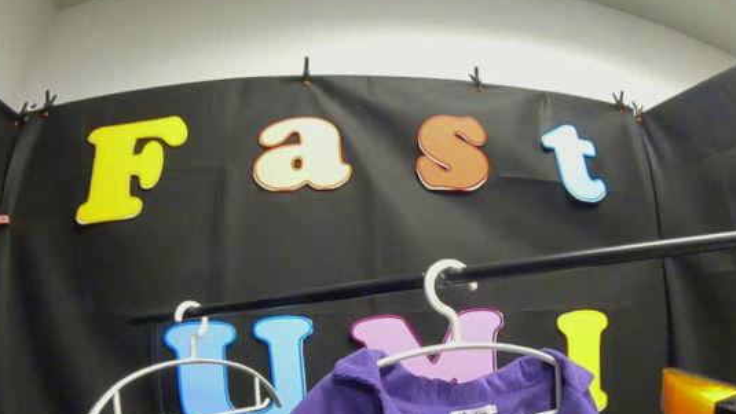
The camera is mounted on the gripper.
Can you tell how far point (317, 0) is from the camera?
1716 millimetres
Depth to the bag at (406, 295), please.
The camera can't see the bag from here.
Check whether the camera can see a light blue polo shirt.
No
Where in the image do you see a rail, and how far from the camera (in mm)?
(577, 260), 391 millimetres
